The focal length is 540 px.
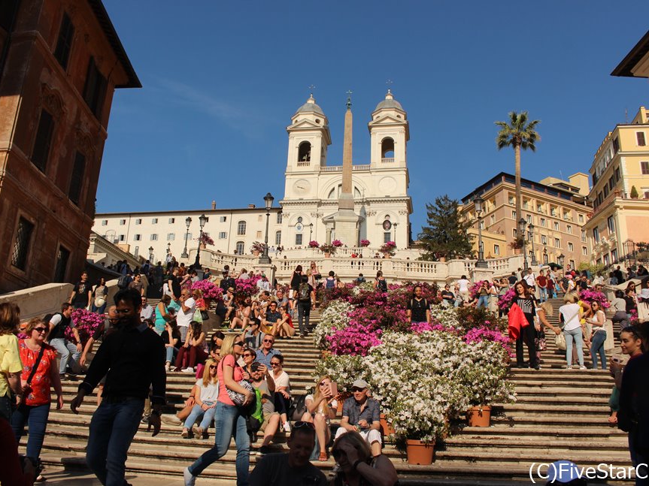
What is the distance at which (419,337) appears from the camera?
1134 cm

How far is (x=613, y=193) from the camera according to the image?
54.5 metres

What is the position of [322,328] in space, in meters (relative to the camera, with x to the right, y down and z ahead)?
(-0.04, 2.42, 15.13)

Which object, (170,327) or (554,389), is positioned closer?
(554,389)

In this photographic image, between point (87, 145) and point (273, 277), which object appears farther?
point (273, 277)

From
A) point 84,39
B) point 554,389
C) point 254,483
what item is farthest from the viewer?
point 84,39

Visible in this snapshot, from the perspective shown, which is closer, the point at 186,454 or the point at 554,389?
the point at 186,454

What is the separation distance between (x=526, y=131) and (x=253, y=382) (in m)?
44.6

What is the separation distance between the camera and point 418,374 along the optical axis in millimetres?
9377

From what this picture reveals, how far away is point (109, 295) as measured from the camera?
65.3 feet

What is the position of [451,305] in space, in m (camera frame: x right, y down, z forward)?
(4.82, 2.37, 20.43)

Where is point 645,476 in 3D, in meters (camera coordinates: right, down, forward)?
(2.73, 1.99, 4.60)

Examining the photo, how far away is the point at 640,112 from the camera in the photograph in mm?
62923

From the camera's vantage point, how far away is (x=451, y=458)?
8060mm

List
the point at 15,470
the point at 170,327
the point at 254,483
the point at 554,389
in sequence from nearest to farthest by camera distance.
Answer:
the point at 15,470 < the point at 254,483 < the point at 554,389 < the point at 170,327

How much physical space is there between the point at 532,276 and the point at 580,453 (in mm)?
16715

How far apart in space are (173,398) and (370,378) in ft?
13.3

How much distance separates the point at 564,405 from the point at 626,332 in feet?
17.4

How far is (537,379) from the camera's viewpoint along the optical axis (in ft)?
37.8

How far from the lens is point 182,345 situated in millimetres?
13379

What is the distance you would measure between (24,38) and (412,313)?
1447 centimetres

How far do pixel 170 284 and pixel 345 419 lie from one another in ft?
43.4

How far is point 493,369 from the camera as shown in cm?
1003
